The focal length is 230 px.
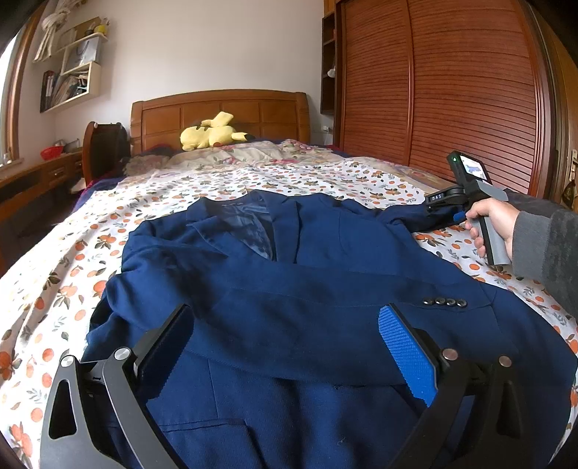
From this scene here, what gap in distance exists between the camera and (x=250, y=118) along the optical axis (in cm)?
162.0

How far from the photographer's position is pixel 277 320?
0.192 m

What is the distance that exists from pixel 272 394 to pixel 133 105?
202.5cm

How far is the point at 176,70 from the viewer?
1.312 metres

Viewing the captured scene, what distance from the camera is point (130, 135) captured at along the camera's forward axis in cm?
131.7

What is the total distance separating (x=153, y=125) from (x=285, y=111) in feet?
3.538

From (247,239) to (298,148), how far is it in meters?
1.278

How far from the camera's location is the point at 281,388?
13.7 cm

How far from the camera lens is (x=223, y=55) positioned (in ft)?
4.548

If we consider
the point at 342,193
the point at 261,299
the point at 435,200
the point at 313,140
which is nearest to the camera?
the point at 261,299

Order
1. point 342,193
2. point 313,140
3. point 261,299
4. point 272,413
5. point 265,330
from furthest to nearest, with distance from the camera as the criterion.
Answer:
point 313,140, point 342,193, point 261,299, point 265,330, point 272,413

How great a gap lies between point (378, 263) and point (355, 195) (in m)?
0.370

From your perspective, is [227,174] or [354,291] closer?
[354,291]

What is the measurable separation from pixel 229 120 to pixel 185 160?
0.482 m

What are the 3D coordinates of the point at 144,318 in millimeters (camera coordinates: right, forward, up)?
(-138, 173, -79)

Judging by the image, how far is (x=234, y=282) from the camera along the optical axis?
251 mm

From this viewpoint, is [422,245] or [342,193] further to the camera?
[342,193]

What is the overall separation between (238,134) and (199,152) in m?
0.298

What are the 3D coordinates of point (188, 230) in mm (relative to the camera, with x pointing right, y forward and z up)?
(-178, 377, 7)

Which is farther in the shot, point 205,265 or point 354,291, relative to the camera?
point 205,265

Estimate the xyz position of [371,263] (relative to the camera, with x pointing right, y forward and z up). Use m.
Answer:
(0.111, 0.288, -0.038)

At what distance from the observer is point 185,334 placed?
9.1 centimetres

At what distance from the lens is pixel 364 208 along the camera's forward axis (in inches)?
17.10
